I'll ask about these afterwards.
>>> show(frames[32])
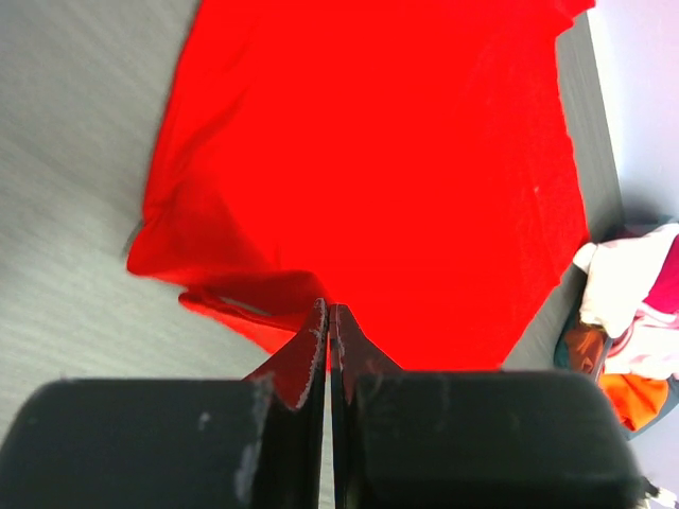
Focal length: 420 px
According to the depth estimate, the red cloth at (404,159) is 388 mm from the camera.
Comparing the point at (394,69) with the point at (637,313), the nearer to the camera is the point at (394,69).
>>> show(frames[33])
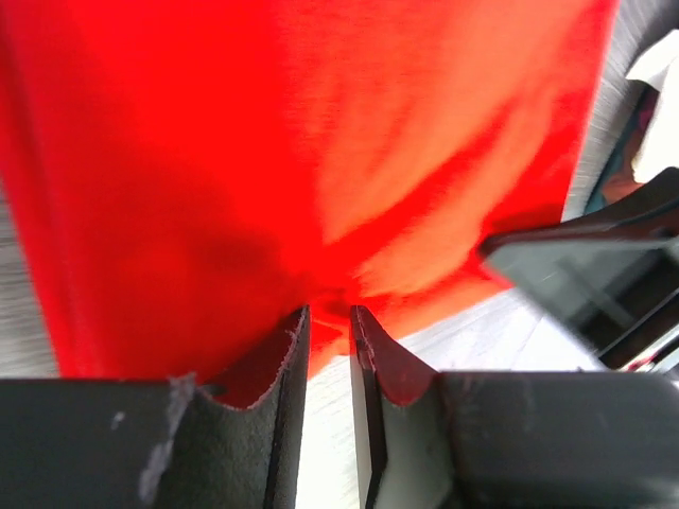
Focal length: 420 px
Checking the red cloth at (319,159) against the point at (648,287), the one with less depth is the red cloth at (319,159).
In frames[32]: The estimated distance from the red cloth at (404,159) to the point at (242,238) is 178 mm.
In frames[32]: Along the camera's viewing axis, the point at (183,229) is 269 mm out.
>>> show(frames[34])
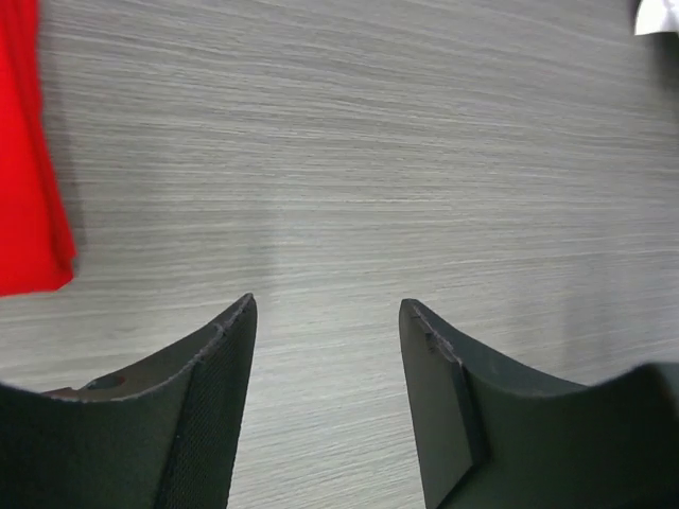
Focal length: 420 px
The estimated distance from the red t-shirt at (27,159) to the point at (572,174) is 438 mm.
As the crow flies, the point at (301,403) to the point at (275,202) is 145 mm.
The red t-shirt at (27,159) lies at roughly 230 mm from the camera.
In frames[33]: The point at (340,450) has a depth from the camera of 293 mm.
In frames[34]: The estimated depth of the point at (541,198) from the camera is 387 mm.
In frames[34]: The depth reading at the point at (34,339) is 235 mm.
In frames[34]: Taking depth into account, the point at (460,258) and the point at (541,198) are 108 mm apart.
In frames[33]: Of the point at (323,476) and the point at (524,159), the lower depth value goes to the point at (524,159).
